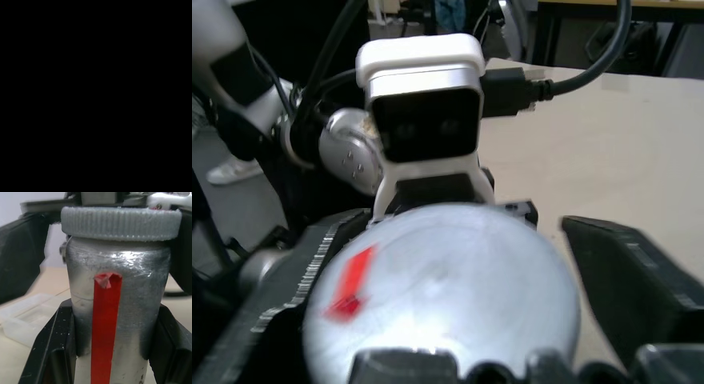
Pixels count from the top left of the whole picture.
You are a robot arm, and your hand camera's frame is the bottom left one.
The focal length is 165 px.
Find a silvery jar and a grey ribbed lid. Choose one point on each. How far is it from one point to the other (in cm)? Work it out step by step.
Silvery jar: at (118, 317), depth ~ 6.2 cm
Grey ribbed lid: at (122, 224), depth ~ 5.3 cm
Gap in the image plane ~ 3.2 cm
Depth gap = 6.2 - 5.3 = 0.9 cm
Straight-line distance = sqrt(gap in the image plane**2 + depth gap**2) = sqrt(3.2**2 + 0.9**2) = 3.3 cm
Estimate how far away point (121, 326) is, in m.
0.064
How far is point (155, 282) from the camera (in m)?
0.061
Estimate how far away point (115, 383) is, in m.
0.078
